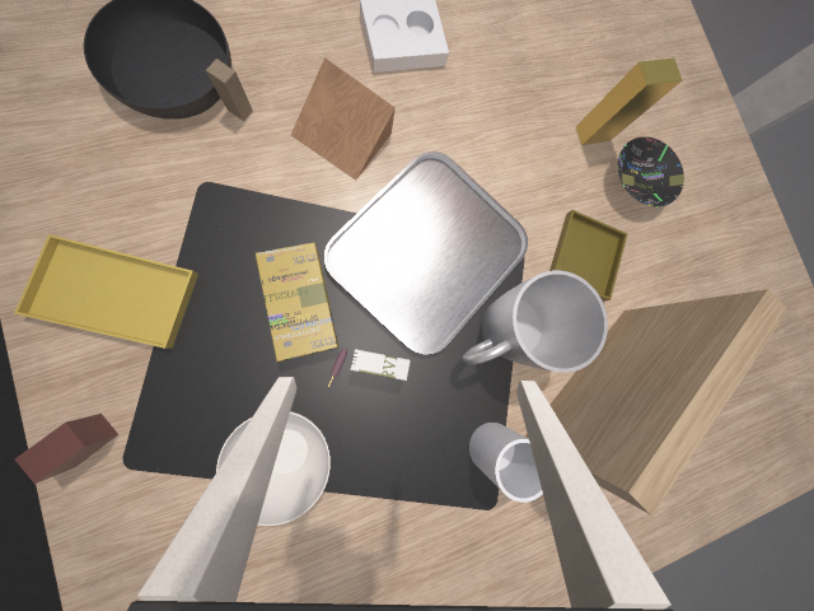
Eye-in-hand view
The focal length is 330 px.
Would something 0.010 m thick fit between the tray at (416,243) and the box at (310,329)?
No
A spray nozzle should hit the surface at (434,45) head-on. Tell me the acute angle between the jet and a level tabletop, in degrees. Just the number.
90
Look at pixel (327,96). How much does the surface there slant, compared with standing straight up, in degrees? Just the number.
59
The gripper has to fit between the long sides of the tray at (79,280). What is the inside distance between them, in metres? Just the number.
0.080
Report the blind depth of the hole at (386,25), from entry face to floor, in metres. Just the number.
0.005
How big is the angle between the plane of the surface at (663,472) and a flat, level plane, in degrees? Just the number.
0
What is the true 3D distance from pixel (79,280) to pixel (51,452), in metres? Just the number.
0.170
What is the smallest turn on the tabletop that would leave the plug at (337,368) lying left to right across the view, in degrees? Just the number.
67
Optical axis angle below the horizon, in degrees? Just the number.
79
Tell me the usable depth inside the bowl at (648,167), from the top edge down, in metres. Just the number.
0.026
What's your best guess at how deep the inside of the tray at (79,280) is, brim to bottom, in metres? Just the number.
0.011
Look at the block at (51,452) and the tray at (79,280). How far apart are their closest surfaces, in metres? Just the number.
0.079
